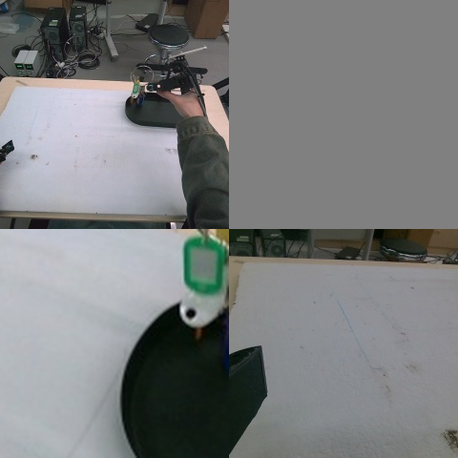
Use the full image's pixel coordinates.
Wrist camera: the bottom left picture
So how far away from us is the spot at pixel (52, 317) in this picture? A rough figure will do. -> That's 36 centimetres.
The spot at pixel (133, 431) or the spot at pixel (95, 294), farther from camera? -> I'd go with the spot at pixel (95, 294).
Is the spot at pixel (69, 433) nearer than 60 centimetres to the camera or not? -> Yes.
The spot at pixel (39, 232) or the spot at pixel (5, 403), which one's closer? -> the spot at pixel (5, 403)
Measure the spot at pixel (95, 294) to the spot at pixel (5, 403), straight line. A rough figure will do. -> They're about 11 centimetres apart.
